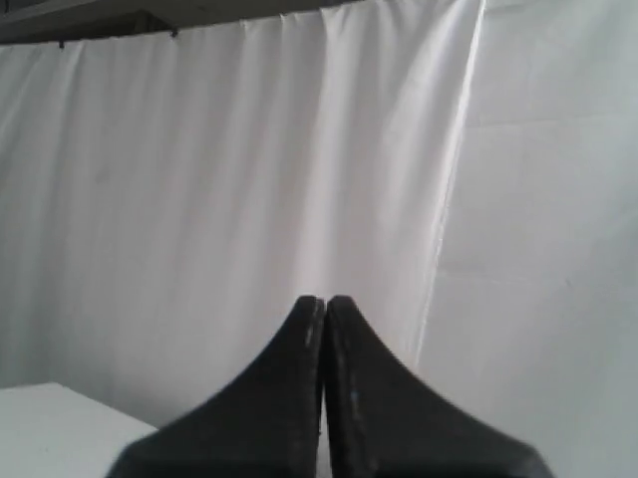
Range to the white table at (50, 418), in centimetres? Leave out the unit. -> 94.5
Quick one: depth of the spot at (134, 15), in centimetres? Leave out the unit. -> 130.8
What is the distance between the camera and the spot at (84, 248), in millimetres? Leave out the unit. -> 1164
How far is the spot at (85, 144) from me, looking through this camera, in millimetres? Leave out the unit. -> 1198
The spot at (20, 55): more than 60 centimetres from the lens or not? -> Yes.
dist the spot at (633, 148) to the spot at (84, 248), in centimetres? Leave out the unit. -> 111.0
